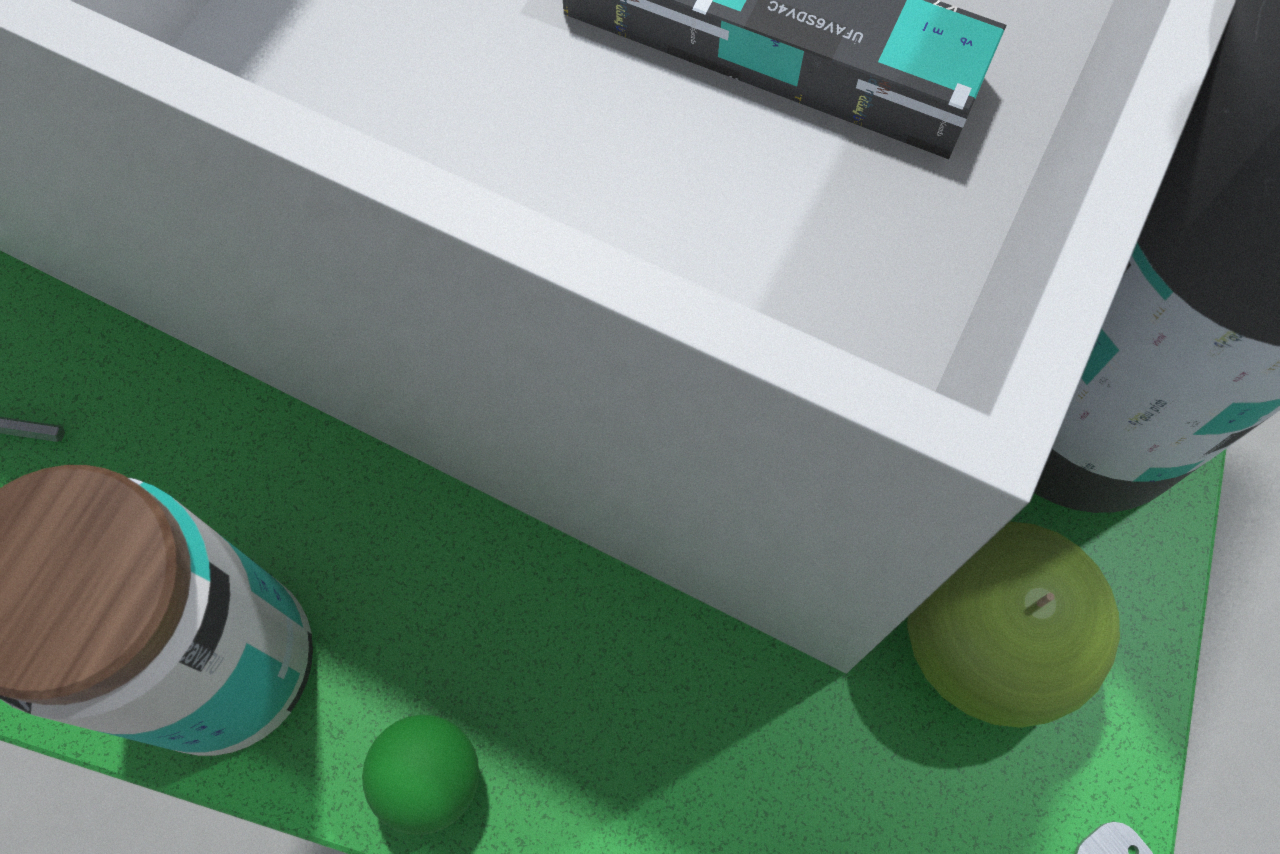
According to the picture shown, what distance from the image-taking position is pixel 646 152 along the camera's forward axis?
1.689 feet

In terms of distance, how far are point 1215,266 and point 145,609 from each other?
292mm

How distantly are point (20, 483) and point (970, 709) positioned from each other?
30.3 cm

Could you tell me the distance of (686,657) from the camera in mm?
440

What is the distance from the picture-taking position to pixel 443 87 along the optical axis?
1.728ft

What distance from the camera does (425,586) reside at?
0.450 metres

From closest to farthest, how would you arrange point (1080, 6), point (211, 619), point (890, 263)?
point (211, 619), point (890, 263), point (1080, 6)

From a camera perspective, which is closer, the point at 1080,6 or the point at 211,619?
the point at 211,619

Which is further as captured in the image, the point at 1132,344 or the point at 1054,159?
the point at 1054,159

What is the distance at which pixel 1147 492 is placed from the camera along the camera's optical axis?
0.438m

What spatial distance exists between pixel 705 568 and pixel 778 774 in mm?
86

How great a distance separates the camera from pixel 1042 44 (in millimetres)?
535

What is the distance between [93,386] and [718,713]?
0.931 feet

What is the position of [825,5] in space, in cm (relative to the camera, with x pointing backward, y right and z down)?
(-49.8, 7.9, -17.9)

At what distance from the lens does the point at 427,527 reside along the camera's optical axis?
458mm

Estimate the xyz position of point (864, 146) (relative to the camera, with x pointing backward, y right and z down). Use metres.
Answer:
(-0.516, 0.099, -0.123)

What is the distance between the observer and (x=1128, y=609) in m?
0.447
